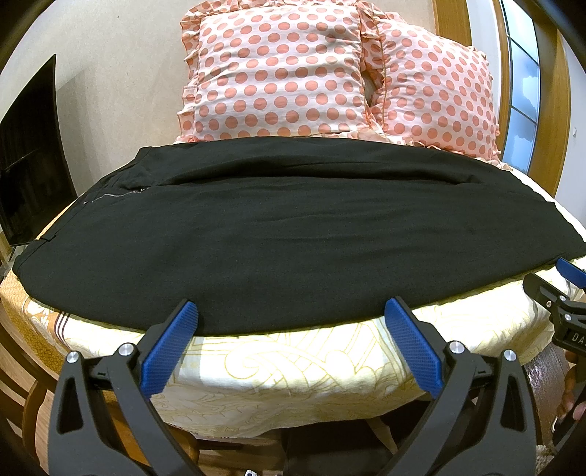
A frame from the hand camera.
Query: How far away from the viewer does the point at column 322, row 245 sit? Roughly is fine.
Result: Approximately 15 centimeters.
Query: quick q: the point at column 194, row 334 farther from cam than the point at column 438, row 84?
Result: no
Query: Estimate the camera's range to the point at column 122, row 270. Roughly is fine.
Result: I'd estimate 13 centimeters.
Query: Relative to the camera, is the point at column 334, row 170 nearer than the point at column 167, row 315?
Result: no
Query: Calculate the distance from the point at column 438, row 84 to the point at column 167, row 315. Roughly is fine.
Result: Somewhere around 62 centimeters.
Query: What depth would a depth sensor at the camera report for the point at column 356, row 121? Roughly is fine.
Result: 43 centimeters.
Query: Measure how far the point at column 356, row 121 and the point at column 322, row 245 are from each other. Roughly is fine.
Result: Roughly 40 centimeters in a straight line.
